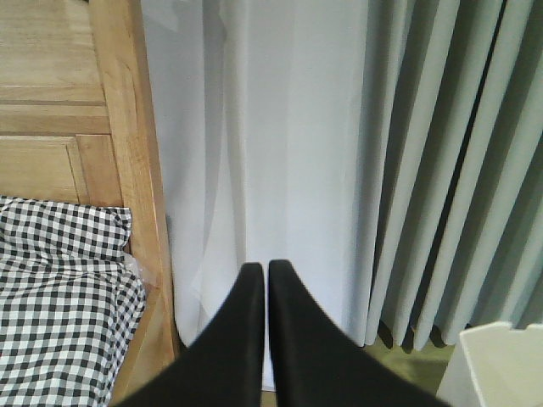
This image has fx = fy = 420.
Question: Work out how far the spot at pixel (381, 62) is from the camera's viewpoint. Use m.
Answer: Roughly 0.858 m.

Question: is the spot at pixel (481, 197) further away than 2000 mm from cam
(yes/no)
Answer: No

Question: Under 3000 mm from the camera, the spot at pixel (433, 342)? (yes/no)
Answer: Yes

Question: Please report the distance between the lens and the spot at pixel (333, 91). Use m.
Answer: 0.804 m or so.

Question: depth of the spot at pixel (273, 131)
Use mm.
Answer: About 828 mm.

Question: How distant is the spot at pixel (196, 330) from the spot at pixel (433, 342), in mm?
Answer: They're about 760 mm apart.

